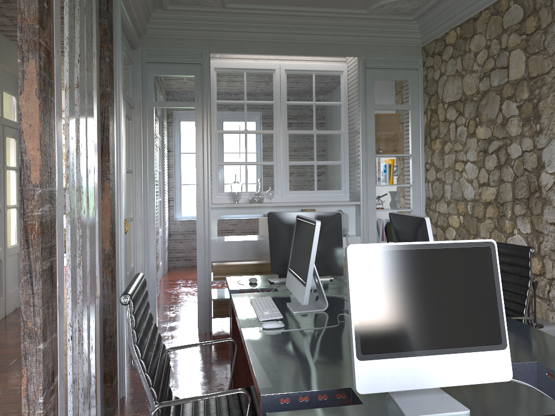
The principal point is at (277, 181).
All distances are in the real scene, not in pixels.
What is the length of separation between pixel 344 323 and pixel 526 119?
2.13 m

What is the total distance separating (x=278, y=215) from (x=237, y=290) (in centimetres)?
54

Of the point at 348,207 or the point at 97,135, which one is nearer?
the point at 97,135

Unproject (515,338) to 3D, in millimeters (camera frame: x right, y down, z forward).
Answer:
(1002, 662, 2022)

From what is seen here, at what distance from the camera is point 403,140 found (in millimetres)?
5419

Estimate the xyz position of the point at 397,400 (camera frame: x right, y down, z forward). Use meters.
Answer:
(0.36, 0.66, 1.44)

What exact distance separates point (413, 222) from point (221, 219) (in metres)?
6.02

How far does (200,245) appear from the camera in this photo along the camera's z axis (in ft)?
14.9

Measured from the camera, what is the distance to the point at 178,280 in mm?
7048

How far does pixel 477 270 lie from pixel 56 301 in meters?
1.47

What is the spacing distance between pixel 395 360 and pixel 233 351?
5.55 ft

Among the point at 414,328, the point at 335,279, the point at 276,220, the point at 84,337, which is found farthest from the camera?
the point at 335,279

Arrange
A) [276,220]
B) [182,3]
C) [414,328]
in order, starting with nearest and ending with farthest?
[414,328]
[276,220]
[182,3]

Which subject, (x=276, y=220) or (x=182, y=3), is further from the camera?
(x=182, y=3)

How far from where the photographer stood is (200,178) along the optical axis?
14.9 feet

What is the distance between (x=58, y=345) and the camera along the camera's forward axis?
6.37 feet

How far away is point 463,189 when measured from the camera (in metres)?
4.22

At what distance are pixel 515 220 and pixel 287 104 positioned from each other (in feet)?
8.23

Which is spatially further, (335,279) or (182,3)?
(182,3)

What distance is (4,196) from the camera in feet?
17.1

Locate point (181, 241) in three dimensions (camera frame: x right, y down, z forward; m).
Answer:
(-1.64, 1.04, 8.22)

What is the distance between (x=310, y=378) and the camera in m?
1.64

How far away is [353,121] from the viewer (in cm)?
499
